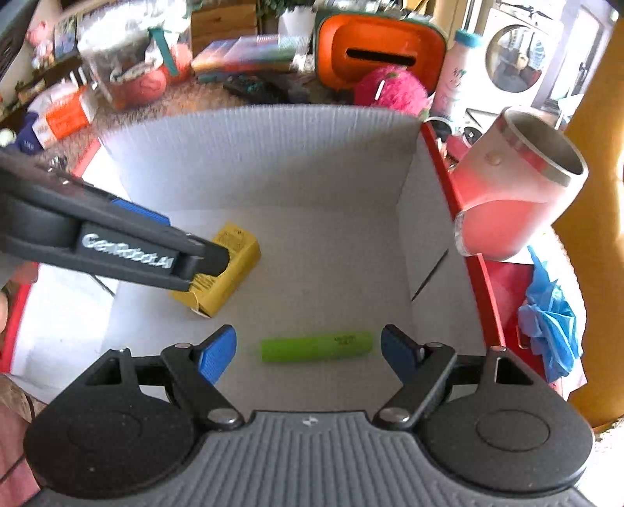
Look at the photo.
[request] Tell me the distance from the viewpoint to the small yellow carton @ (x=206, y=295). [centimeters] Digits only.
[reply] 20.1
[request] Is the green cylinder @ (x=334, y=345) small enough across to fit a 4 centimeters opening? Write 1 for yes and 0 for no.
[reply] 1
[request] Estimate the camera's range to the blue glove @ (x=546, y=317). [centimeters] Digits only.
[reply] 16.4
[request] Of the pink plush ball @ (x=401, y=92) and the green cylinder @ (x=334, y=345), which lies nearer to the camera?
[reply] green cylinder
